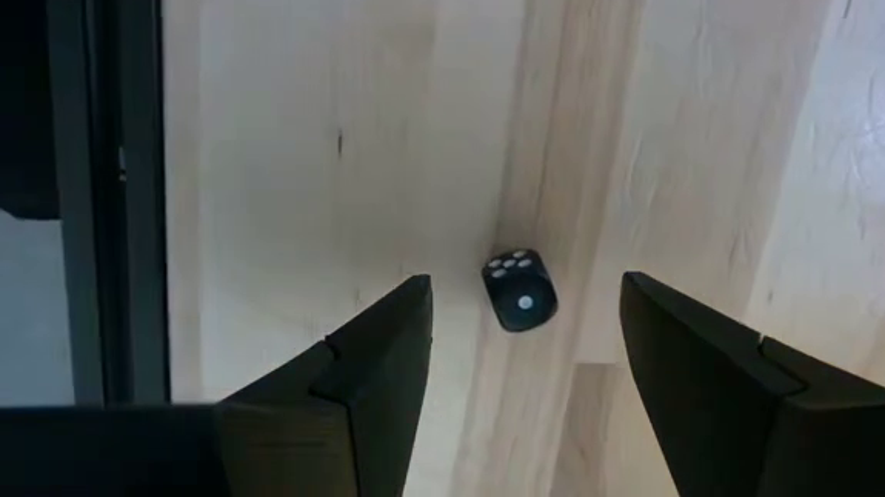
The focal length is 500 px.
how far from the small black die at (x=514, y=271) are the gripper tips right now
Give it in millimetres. Approximately 8mm.
